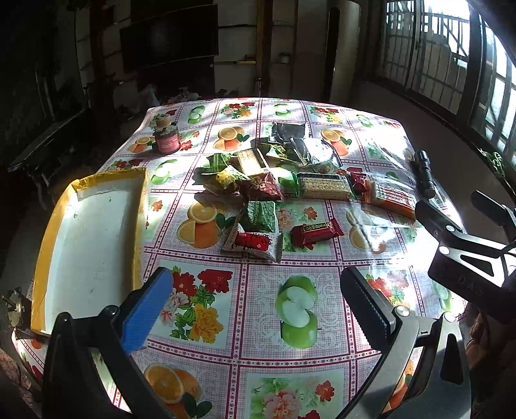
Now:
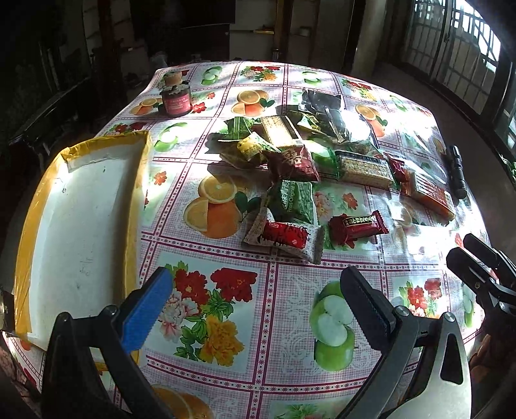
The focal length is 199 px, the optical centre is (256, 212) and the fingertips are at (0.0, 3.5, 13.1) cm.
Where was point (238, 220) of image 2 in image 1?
[218, 234]
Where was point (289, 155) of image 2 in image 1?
[256, 181]
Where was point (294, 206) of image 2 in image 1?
[258, 219]
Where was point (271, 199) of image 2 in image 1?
[241, 216]
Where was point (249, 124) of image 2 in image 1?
[226, 159]
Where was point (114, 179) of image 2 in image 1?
[119, 207]
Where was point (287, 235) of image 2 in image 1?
[253, 241]
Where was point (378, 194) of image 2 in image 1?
[338, 205]
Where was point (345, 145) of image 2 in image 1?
[309, 167]
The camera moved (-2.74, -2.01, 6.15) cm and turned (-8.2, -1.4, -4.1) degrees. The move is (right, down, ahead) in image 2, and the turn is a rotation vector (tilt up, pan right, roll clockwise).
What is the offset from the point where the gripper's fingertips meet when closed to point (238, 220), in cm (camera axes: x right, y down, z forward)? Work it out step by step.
Match in image 1: (218, 234)
Lens distortion: small
Corrected for the turn = (218, 234) rotated by (8.2, 1.4, 4.1) degrees = (223, 203)
Shift in y = 203 - 220 = -17 px
Pixels from centre = 203 - 212 = -9 px
Depth = (focal length * move down - pixels from centre * move ahead) / shift = (199 * (-2.01) - (-9) * 6.15) / (-17) = (-399.99 - (-55.35)) / (-17) = -344.64 / (-17) = 20.3 cm
Right of the camera = (x - centre x) * depth / focal length = (238 - 256) * 20.3 / 199 = -1.8 cm
Down from the camera = (y - centre y) * depth / focal length = (220 - 212) * 20.3 / 199 = 0.8 cm
From the fingertips = (right, down, depth) - fingertips = (-1.8, 0.8, 20.3) - (0.0, 3.5, 13.1) = (-1.8, -2.7, 7.2) cm
If I closed now, would that point be between the fingertips? no
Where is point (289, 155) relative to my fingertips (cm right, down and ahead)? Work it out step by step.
Match in image 1: (256, 181)
Lens distortion: too large to triangulate
Estimated depth ~ 22.0 cm
Right of the camera ~ 3.9 cm
Down from the camera ~ -6.6 cm
From the fingertips = (right, down, depth) - fingertips = (3.9, -6.6, 22.0) - (0.0, 3.5, 13.1) = (3.9, -10.1, 8.9) cm
If I closed now, would that point be between the fingertips? no
